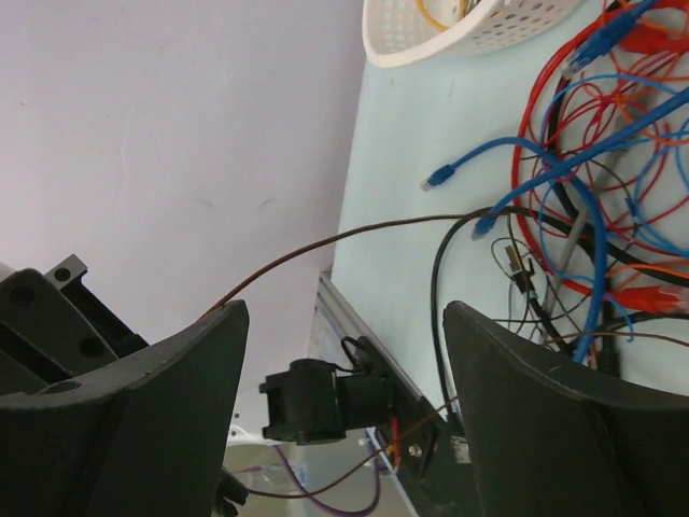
**Question:** How far off is the white perforated plastic basket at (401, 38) from the hand's fingertips, in metres?
**Answer:** Looks like 0.366 m.

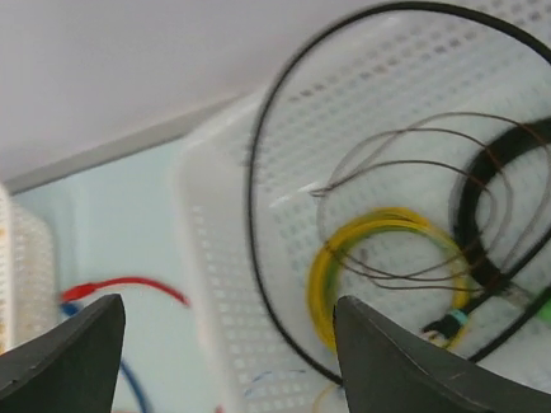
**Question:** How far off is the white perforated plastic basket at (394, 70) from the hand's fingertips, in metres?
**Answer:** Looks like 0.286 m.

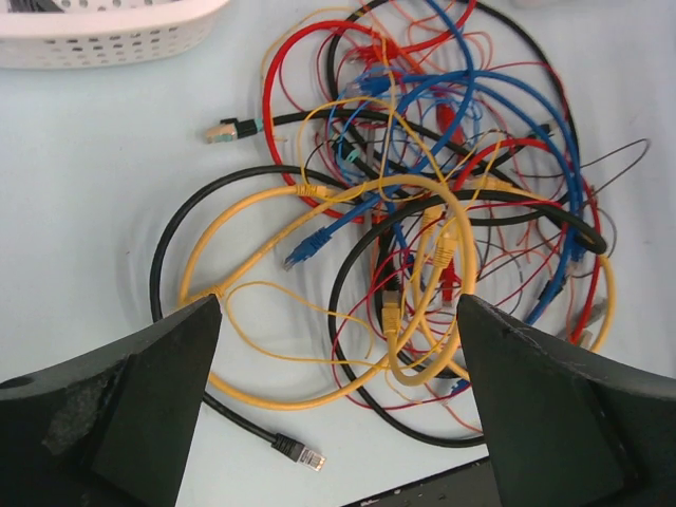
**Question:** How far off is the white perforated plastic basket at (99, 32) from the hand's fingertips, in metres?
**Answer:** Looks like 0.194 m.

